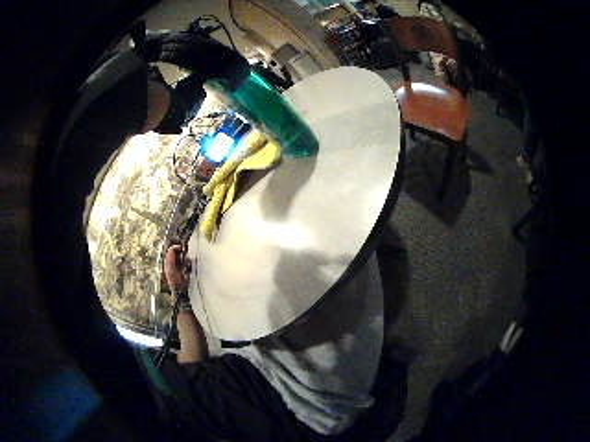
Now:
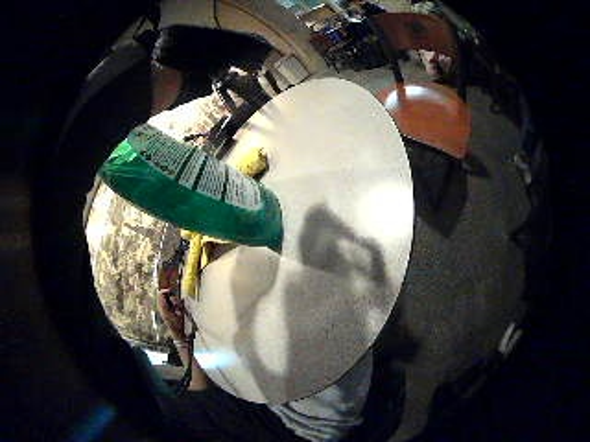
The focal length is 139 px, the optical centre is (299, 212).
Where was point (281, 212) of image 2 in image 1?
[311, 136]
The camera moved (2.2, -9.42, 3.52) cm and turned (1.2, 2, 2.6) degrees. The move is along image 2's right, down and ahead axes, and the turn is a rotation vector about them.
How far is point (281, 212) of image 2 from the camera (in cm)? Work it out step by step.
Same point in image 1: (311, 136)
Lens distortion: too large to triangulate
Depth ≈ 13.1 cm
